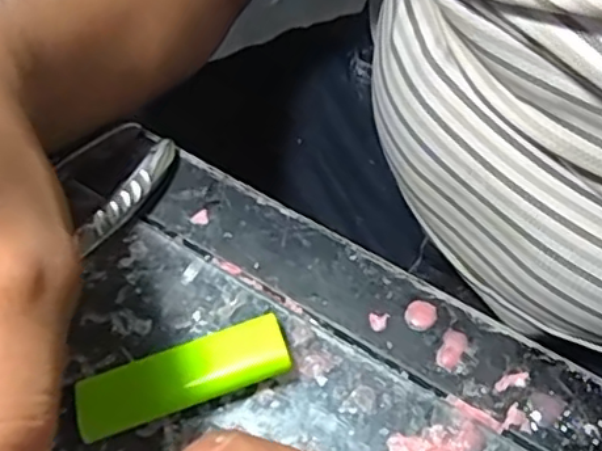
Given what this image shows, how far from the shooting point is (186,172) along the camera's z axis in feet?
0.991

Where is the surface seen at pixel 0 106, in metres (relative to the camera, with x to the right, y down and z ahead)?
(-0.074, -0.029, 0.188)

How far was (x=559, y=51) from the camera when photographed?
29.8 centimetres

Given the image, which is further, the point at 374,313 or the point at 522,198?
the point at 522,198

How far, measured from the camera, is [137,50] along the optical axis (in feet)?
0.970

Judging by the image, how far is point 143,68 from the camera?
30.1 centimetres

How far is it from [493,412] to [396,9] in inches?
10.28

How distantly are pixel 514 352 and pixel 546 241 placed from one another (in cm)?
12.0

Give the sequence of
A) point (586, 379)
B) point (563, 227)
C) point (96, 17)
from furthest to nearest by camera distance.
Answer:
point (563, 227), point (96, 17), point (586, 379)

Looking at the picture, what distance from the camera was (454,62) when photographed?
0.376 meters

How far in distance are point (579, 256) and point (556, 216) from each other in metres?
0.022

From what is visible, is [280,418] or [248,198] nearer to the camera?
[280,418]

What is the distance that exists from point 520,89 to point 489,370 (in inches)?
6.08

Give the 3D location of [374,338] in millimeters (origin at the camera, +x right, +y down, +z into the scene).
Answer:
(26, 40, 257)

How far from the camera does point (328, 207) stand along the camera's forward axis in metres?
0.500

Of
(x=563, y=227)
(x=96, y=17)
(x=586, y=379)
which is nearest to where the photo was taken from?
(x=586, y=379)

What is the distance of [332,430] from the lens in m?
0.240

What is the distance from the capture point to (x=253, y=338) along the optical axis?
24.8 cm

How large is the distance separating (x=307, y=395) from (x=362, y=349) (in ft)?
0.085

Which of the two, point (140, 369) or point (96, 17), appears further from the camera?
point (96, 17)

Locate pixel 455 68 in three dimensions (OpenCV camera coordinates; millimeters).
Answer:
(80, -82, 375)

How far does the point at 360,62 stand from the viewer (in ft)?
1.651

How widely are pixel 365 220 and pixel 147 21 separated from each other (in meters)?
0.222
